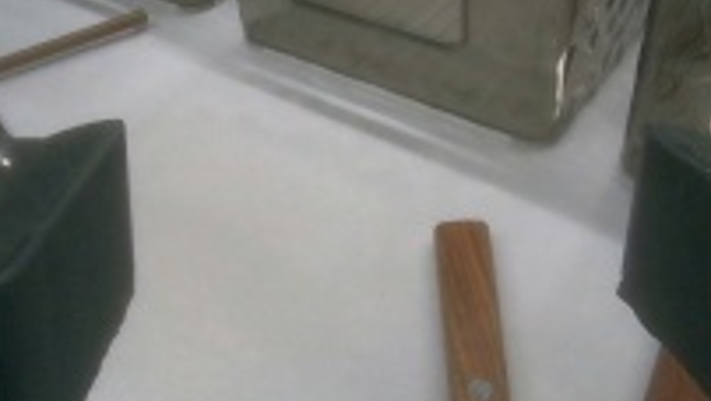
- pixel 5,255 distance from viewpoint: 7 cm
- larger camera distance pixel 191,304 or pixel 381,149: pixel 381,149
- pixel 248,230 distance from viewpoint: 26 cm
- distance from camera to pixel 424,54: 28 cm
